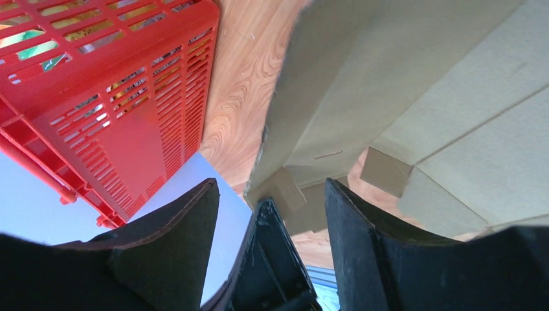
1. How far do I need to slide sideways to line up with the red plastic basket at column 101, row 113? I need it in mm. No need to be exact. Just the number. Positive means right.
-151
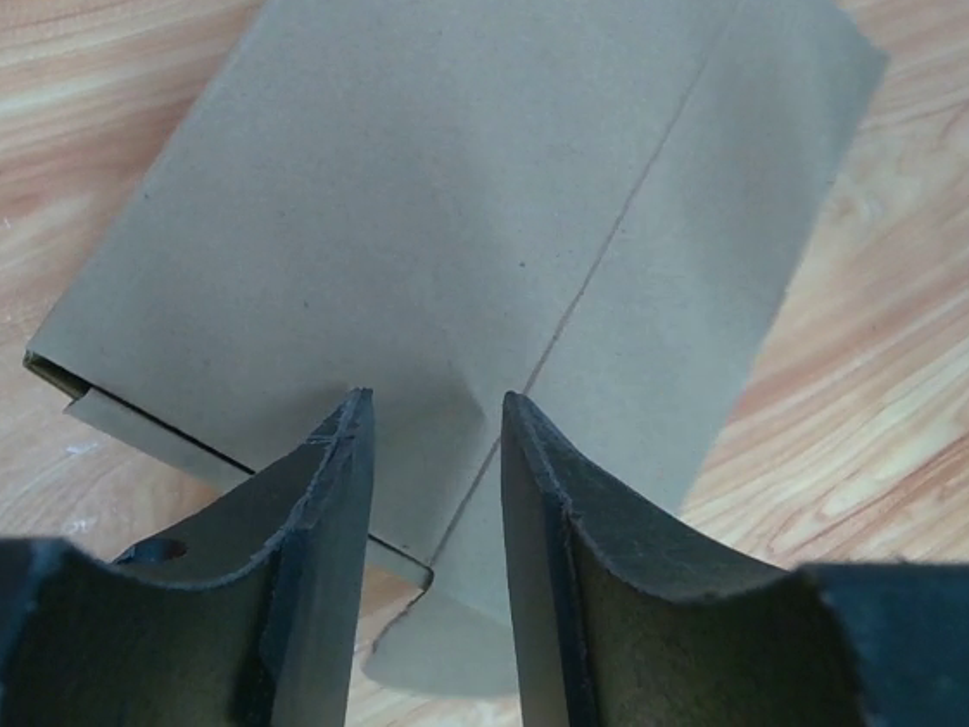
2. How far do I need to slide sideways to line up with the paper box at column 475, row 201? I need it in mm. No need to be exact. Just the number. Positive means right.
+9
